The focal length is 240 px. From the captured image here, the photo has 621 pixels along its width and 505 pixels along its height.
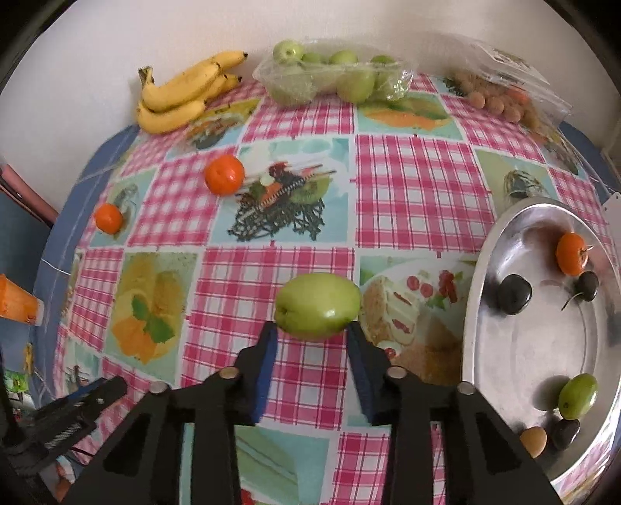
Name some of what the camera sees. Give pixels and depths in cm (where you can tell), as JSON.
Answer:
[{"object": "green apple-like fruit", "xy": [318, 305], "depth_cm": 11.2}, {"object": "silver tray", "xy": [516, 349]}]

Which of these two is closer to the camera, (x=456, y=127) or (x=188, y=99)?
(x=456, y=127)

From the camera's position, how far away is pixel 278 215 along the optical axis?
0.618 ft

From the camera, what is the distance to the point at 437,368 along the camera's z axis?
12.6 cm

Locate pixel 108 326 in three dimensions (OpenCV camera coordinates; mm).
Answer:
(-215, 64, 182)

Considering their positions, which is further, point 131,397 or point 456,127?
point 456,127

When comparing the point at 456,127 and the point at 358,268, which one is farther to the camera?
the point at 456,127

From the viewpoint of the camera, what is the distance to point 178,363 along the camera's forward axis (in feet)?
0.513

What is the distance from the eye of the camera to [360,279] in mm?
157

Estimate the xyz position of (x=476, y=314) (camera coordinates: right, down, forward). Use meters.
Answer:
(0.090, 0.026, 0.104)

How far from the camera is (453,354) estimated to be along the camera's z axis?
127 mm

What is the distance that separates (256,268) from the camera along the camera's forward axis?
174 millimetres

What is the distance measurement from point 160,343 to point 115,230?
172 millimetres

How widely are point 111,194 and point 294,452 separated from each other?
41.4 cm

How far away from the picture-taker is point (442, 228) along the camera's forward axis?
160mm

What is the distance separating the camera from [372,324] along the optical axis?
0.478 ft

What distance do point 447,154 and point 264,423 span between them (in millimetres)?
271

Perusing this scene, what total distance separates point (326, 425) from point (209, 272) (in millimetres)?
143
